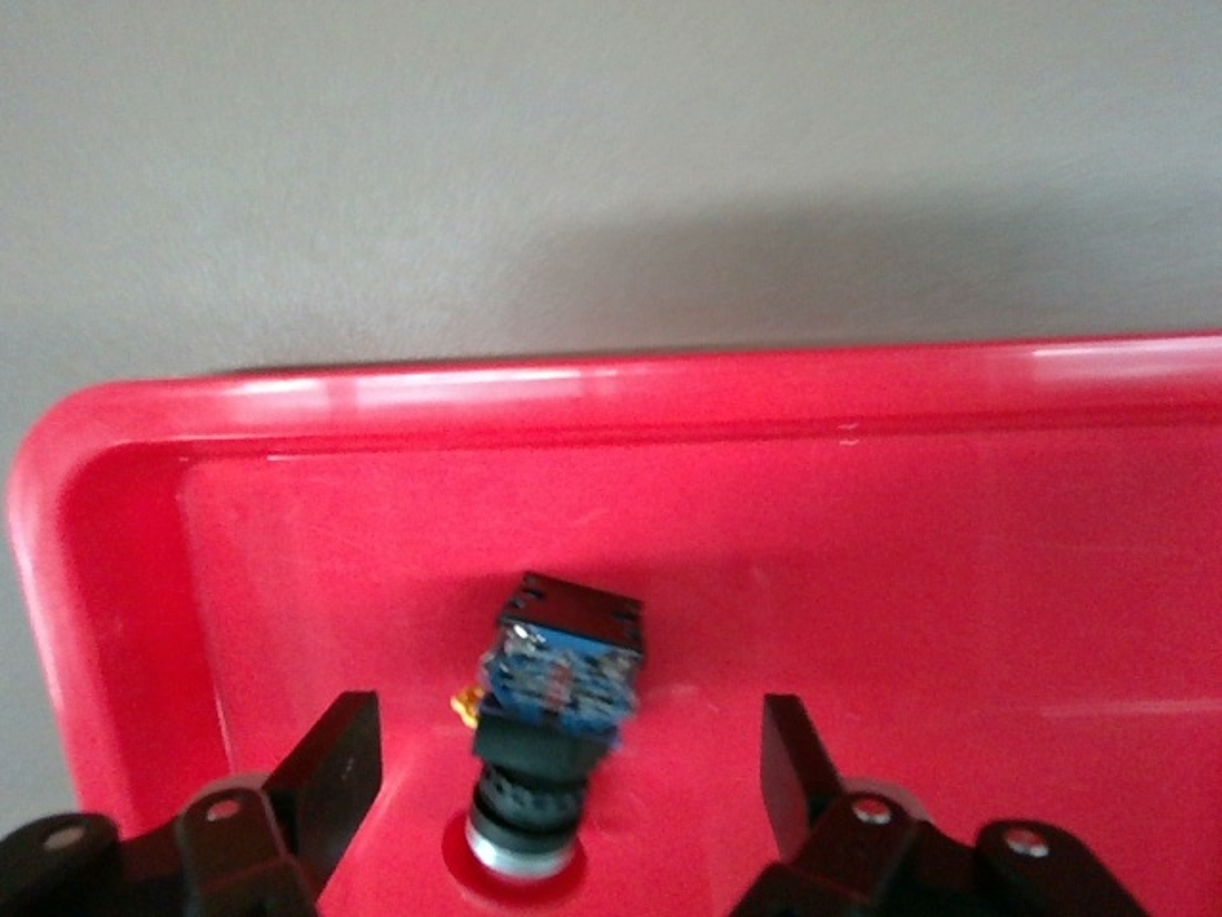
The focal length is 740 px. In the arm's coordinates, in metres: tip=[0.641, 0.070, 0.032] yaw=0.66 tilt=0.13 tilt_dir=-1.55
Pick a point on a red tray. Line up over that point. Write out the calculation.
Red tray: at (951, 545)
Spot straight below the gripper: (574, 729)
Gap right in the image ≈ 0.092 m
Gap up in the image ≈ 0.036 m
Image right, in the arm's axes = (cos(yaw), sin(yaw)) = (cos(0.66), sin(0.66)) = (0.790, 0.613)
Image up, in the arm's axes = (-sin(yaw), cos(yaw)) = (-0.613, 0.790)
Move = gap right × image right + gap up × image up = 0.092 × (0.790, 0.613) + 0.036 × (-0.613, 0.790) = (0.051, 0.085) m
New position = tip + move = (0.641, 0.070) + (0.051, 0.085) = (0.692, 0.155) m
Length of the move = √(0.051² + 0.085²) = 0.099 m
Already lined up (within 0.02 m)? 0.099 ≥ 0.02, so no
